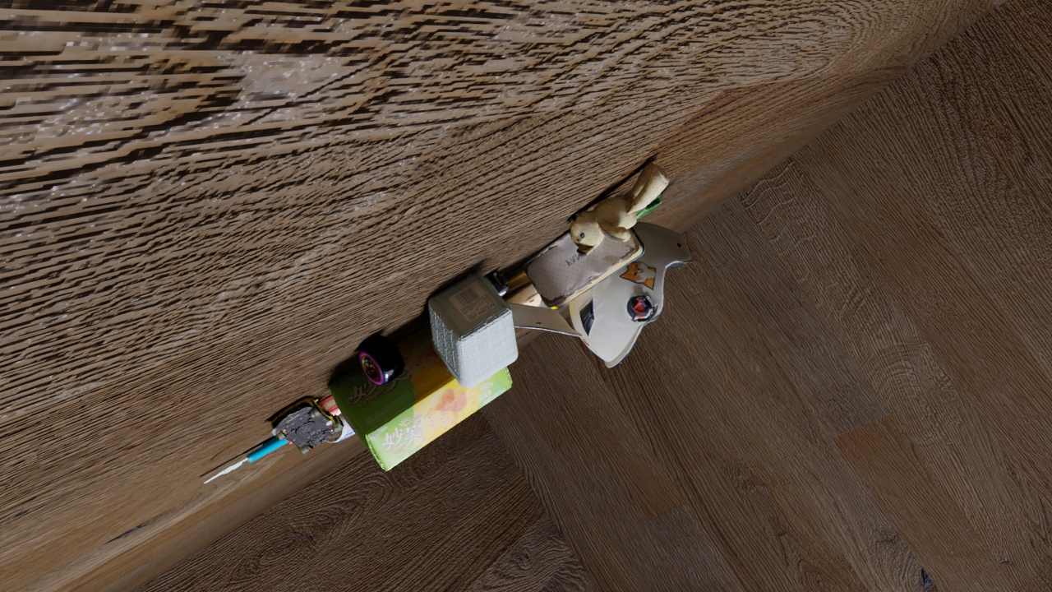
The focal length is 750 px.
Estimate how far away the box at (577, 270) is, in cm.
112.6
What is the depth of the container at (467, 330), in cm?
95.4
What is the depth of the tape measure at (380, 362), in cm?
93.7
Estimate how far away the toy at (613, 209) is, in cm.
101.1
